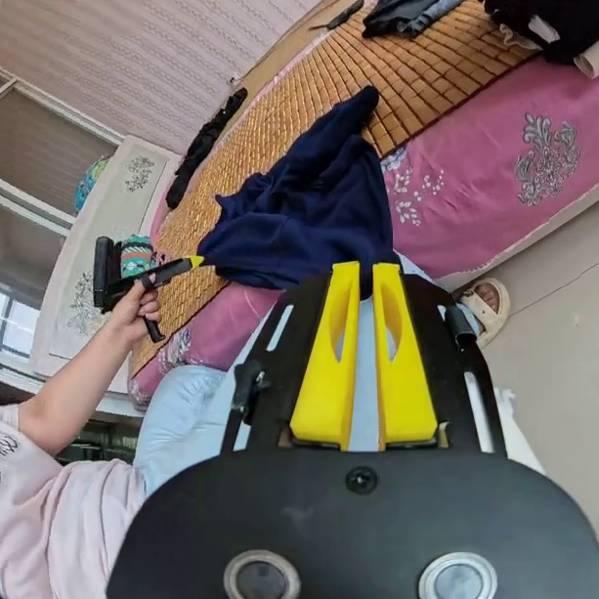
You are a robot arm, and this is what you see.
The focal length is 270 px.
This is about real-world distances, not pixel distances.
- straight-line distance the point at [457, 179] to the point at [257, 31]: 197.3 cm
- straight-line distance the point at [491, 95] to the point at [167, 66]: 219.4 cm
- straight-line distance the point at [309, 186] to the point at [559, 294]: 62.8 cm
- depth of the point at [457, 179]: 26.3 cm
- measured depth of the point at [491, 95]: 21.1 cm
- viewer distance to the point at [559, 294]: 45.4 cm
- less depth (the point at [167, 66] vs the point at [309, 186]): The point at [309, 186]
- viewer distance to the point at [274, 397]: 7.1 cm
